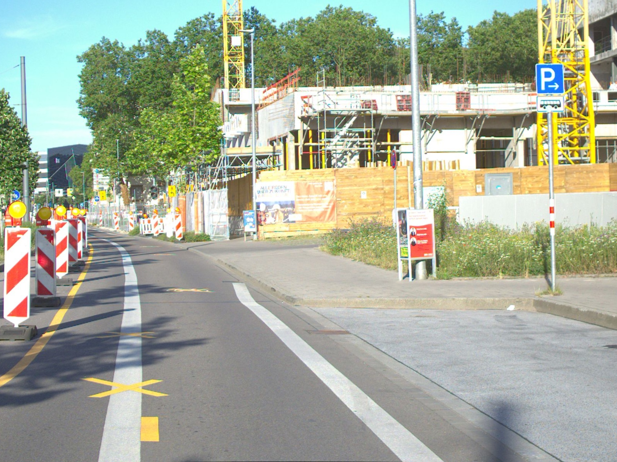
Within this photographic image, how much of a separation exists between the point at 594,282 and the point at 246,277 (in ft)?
32.2

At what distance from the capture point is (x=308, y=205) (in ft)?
178

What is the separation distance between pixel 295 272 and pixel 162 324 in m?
11.0

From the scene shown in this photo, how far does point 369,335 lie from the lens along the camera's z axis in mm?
15614

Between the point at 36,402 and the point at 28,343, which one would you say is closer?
the point at 36,402

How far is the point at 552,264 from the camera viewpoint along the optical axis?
22649 millimetres

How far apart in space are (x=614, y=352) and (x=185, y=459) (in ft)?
20.3

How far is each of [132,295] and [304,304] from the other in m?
3.49

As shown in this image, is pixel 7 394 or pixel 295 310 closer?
pixel 7 394

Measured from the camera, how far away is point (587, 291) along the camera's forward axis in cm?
1869

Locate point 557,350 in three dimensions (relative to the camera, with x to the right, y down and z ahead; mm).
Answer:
(2497, 1201, 13337)

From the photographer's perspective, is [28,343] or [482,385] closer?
[482,385]

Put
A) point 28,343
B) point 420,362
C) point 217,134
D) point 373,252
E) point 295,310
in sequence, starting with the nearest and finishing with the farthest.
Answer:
point 420,362
point 28,343
point 295,310
point 373,252
point 217,134

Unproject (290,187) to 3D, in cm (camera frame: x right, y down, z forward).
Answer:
(-72, -179, 5420)

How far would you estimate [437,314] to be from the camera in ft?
58.6

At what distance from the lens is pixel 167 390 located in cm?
1102

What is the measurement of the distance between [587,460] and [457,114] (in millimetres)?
66850

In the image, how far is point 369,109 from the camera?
69.4m

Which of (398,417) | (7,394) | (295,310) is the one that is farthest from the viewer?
(295,310)

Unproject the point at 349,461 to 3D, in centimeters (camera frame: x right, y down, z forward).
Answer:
(25, 140, 805)

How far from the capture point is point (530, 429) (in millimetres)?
9124

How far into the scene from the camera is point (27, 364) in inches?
496

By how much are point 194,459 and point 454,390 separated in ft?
11.7
